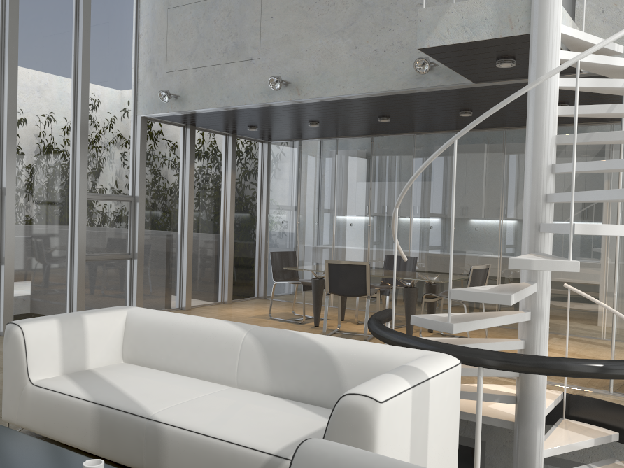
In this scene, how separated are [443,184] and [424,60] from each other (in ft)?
10.7

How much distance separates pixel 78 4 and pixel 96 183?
2162mm

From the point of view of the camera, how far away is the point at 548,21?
4.13m

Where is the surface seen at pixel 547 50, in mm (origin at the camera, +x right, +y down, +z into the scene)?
(1573, -1229, 4133)

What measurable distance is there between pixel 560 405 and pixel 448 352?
2.33 meters

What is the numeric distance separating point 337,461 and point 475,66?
4.17 metres

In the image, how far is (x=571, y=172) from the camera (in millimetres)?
4057

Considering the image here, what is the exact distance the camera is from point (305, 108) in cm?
737

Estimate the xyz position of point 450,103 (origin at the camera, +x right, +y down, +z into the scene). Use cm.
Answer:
(151, -142, 674)

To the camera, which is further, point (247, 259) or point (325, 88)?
point (247, 259)

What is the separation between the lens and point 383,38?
6.27 meters

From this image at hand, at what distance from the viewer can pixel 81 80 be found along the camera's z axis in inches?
296

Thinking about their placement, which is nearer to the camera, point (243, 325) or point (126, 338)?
point (243, 325)

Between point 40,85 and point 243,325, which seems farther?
point 40,85

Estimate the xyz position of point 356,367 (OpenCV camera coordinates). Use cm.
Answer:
(23, 70, 324)

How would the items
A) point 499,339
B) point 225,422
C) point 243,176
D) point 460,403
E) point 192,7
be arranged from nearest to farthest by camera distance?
point 225,422, point 499,339, point 460,403, point 192,7, point 243,176

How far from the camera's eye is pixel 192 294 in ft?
30.7

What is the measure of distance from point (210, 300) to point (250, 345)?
6.17 m

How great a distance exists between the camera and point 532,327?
13.7 feet

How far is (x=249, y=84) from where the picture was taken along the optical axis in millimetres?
7244

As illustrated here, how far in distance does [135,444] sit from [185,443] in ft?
1.16

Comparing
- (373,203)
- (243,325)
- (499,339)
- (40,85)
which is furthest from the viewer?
(373,203)

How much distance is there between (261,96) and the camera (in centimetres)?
715
